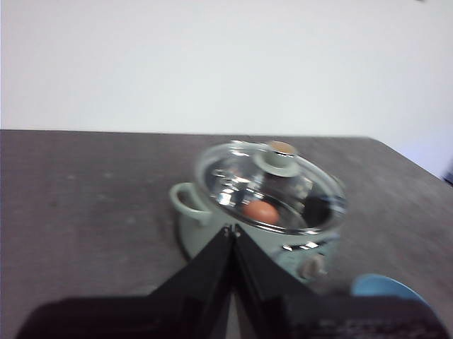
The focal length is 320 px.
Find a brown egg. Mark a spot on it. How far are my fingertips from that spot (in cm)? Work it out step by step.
Where the fingertips would meet: at (231, 234), depth ≈ 13.3 cm
Brown egg: at (262, 211), depth ≈ 51.3 cm
Ahead = object depth - fingertip depth = 51.3 - 13.3 = 38.0 cm
Right of the fingertips ≈ 4.9 cm
Down from the fingertips ≈ 4.0 cm
Total distance = sqrt(ahead^2 + right^2 + down^2) = sqrt(38.0^2 + 4.9^2 + 4.0^2) = 38.5 cm
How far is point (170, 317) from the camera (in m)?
0.053
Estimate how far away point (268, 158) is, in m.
0.466
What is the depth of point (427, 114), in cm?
129.0
